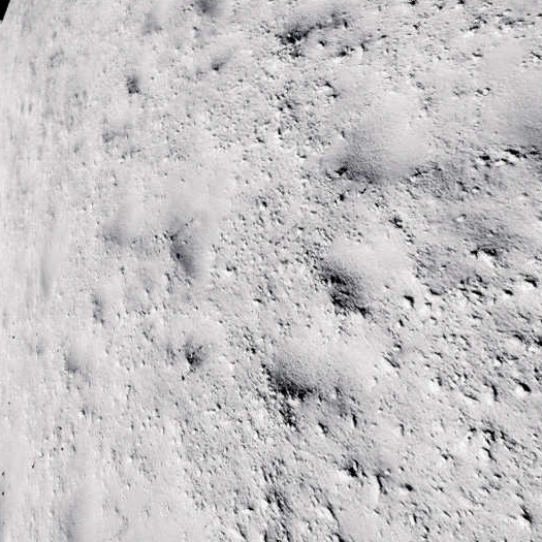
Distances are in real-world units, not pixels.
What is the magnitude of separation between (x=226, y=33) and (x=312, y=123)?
100 inches

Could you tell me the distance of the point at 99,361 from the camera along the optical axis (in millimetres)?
5074

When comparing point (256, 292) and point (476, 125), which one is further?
point (256, 292)

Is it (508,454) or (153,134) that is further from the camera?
(153,134)

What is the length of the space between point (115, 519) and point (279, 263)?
3.78 m

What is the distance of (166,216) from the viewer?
4.85 metres

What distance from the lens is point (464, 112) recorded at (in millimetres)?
2760

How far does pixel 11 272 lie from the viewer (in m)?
8.19

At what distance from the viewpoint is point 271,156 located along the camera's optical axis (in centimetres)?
393

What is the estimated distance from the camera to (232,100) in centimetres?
453

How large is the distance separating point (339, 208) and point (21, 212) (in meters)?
8.90

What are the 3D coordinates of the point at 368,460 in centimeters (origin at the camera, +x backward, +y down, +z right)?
(-270, 154, 79)

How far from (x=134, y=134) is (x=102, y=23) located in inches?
170

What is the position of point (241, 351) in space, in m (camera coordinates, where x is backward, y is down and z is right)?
(-3.63, 0.87, -0.32)

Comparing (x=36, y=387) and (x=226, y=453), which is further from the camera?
(x=36, y=387)

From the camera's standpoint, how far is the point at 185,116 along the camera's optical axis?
16.7ft

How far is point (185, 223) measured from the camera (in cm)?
458

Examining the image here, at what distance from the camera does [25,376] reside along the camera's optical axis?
6.54 metres

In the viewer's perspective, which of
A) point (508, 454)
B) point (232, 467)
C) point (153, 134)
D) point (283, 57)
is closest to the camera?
point (508, 454)

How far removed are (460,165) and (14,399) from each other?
27.2 feet

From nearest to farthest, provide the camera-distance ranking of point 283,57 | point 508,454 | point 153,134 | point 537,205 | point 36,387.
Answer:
point 508,454
point 537,205
point 283,57
point 153,134
point 36,387

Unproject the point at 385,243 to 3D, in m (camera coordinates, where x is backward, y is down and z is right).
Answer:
(-2.94, -0.25, 1.04)

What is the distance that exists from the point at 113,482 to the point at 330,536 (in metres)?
3.03
